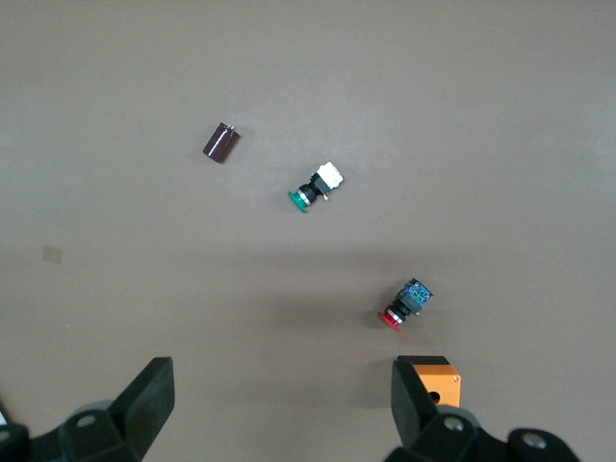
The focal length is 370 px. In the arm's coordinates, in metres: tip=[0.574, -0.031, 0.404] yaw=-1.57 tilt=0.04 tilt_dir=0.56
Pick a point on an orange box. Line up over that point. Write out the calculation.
Orange box: pixel (434, 379)
Going straight down, the gripper lands at: (306, 249)
Offset right in the picture ≈ 0.181 m
Offset up in the picture ≈ -0.183 m
Picture right, in the arm's axes = (cos(yaw), sin(yaw)) = (cos(-1.57), sin(-1.57)) = (0.001, -1.000)
Picture up, in the arm's axes = (-sin(yaw), cos(yaw)) = (1.000, 0.001)
Move = offset right × picture right + offset up × picture up = 0.181 × (0.001, -1.000) + (-0.183) × (1.000, 0.001) = (-0.183, -0.181) m
Goal = tip + move = (0.574, -0.031) + (-0.183, -0.181) = (0.391, -0.212) m
Length of the move = √((-0.183)² + (-0.181)²) = 0.257 m
Lined up before moving (within 0.02 m)? 0.257 ≥ 0.02, so no
